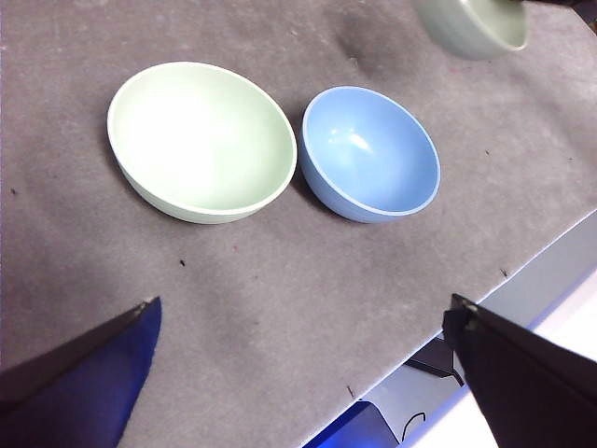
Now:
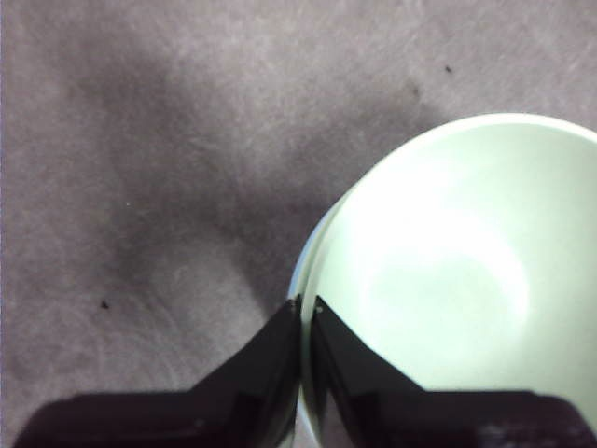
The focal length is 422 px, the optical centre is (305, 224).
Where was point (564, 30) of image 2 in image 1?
[424, 90]
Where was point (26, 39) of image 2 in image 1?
[172, 24]
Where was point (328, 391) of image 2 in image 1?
on the gripper
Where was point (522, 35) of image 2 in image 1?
[404, 87]
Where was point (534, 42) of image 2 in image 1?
[410, 91]
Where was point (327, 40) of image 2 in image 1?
[314, 64]
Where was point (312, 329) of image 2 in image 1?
on the gripper
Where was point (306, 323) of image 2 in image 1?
on the gripper
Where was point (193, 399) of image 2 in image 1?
on the gripper
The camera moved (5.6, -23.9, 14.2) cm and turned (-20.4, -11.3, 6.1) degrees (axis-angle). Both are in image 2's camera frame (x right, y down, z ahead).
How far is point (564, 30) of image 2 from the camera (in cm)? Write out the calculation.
Match in image 1: (424, 90)
Lens distortion: small
Without the rotation = (424, 90) rotated by (20.4, 11.3, -6.1) degrees = (532, -152)
Disparity in y = -152 - 30 = -182 px
Pixels from centre = -152 - 224 = -376 px
Depth = (focal length × move down - pixels from centre × move ahead) / disparity = (422 × (-23.9) - (-376) × 14.2) / (-182) = (-10085.8 - (-5339.2)) / (-182) = -4746.6 / (-182) = 26.1 cm
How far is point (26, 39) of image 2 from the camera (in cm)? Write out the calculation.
Match in image 1: (172, 24)
Lens distortion: small
Without the rotation = (172, 24) rotated by (20.4, 11.3, -6.1) degrees = (203, -173)
Disparity in y = -173 - 39 = -212 px
Pixels from centre = -173 - 224 = -397 px
Depth = (focal length × move down - pixels from centre × move ahead) / disparity = (422 × (-23.9) - (-397) × 14.2) / (-212) = (-10085.8 - (-5637.4)) / (-212) = -4448.4 / (-212) = 21.0 cm
